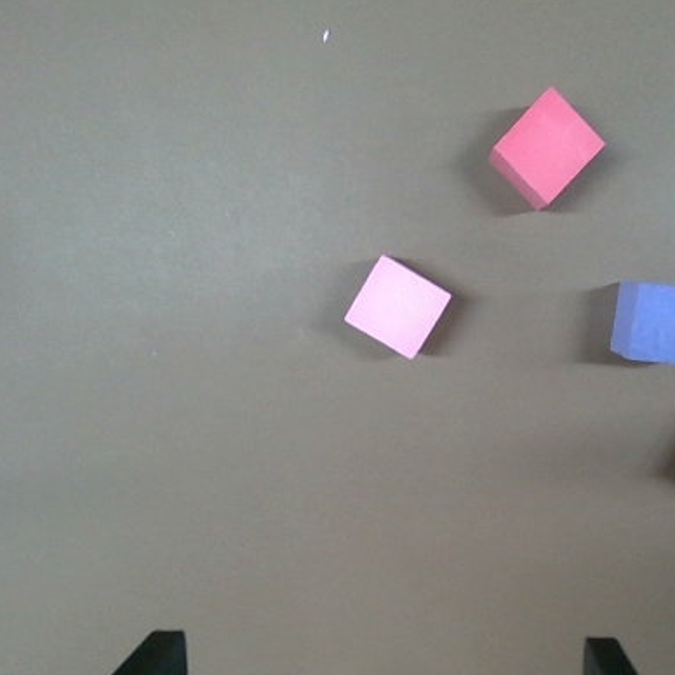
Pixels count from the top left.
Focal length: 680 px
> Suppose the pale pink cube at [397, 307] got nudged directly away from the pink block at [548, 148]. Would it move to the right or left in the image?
left
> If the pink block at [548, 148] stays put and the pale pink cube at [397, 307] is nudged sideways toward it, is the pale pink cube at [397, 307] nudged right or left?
right
